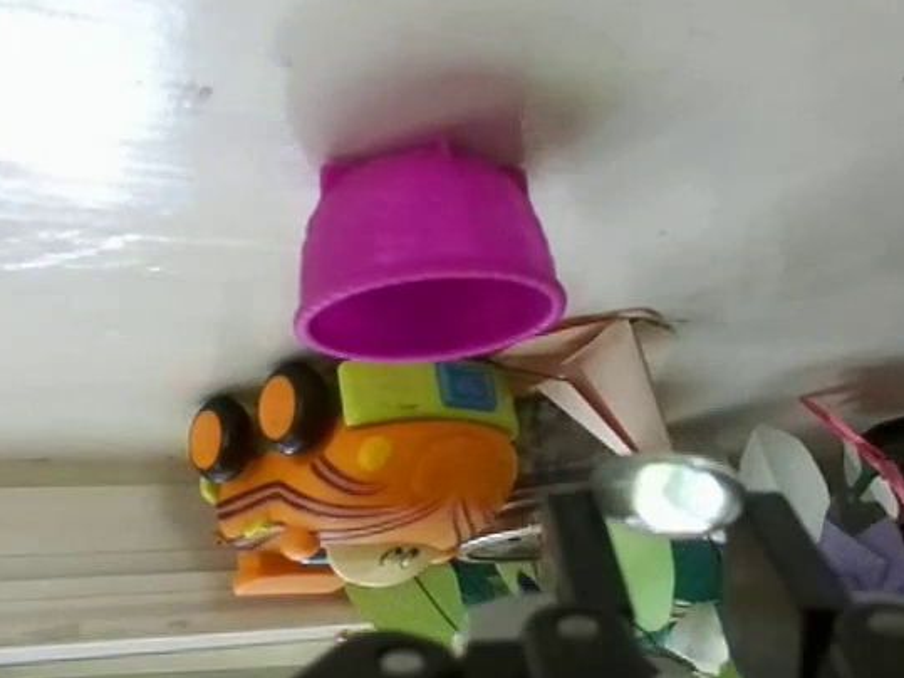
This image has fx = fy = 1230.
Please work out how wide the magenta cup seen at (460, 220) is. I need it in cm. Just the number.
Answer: 5.0
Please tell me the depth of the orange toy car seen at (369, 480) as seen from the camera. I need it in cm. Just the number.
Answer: 38.4
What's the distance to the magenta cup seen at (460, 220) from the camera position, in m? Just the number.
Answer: 0.245
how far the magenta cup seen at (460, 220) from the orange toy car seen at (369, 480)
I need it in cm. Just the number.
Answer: 15.4
